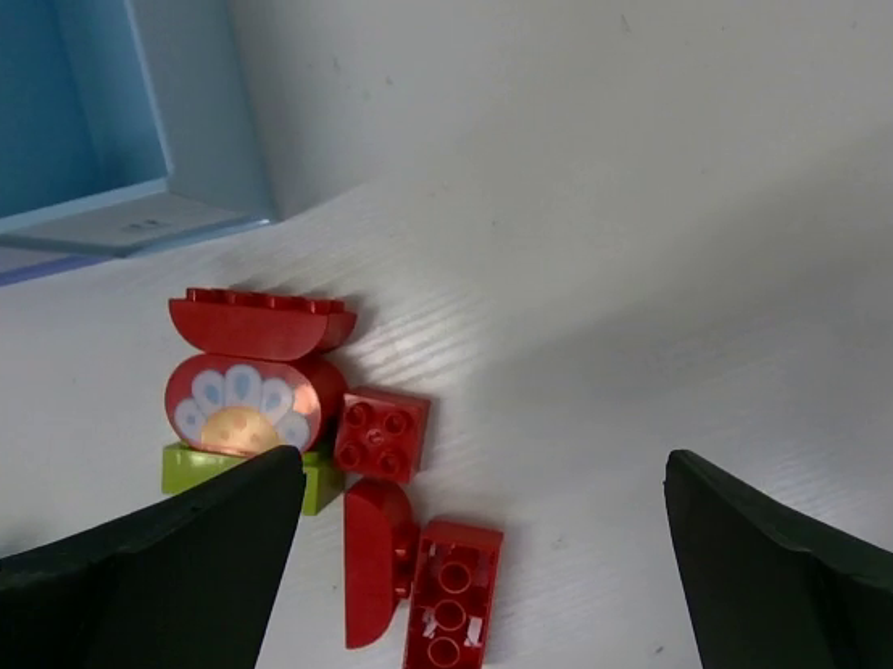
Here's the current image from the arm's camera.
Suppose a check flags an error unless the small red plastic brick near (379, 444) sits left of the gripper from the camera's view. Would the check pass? Yes
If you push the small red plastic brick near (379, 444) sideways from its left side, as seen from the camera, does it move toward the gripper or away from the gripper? Toward the gripper
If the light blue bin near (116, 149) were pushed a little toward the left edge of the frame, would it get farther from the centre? Yes
